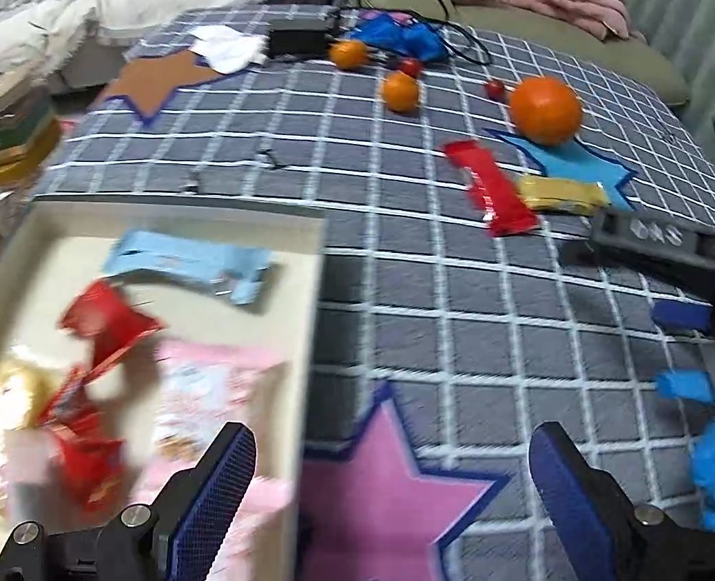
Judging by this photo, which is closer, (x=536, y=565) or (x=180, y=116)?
(x=536, y=565)

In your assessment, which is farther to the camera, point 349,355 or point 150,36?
point 150,36

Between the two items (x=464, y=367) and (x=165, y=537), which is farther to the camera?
(x=464, y=367)

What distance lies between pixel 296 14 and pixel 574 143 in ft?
1.28

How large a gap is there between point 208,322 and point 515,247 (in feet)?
0.65

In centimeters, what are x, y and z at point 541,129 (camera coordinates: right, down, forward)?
(15.9, -14.4, 32.9)

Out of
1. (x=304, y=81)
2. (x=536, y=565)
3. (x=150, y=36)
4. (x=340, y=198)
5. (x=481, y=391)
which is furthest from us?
(x=150, y=36)

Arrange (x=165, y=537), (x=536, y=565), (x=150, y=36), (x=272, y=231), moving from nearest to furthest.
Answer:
(x=165, y=537) < (x=536, y=565) < (x=272, y=231) < (x=150, y=36)

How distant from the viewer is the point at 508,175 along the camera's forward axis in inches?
12.50

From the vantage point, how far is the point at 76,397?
15.5 cm

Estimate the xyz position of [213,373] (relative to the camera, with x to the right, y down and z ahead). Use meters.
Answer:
(-0.064, 0.036, 0.177)

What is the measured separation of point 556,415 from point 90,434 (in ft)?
0.75

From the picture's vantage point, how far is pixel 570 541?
0.239 feet

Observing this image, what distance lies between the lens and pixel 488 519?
0.17 meters

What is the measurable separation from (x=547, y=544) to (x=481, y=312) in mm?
133

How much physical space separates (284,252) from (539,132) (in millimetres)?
250

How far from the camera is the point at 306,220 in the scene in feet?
0.74

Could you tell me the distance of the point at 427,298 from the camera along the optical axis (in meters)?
0.24

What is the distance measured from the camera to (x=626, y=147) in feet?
1.28

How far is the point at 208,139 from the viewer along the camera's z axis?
0.31m

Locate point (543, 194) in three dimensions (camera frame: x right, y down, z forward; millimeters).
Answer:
(137, -74, 290)

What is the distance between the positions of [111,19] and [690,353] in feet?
4.73

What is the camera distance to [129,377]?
18.8cm
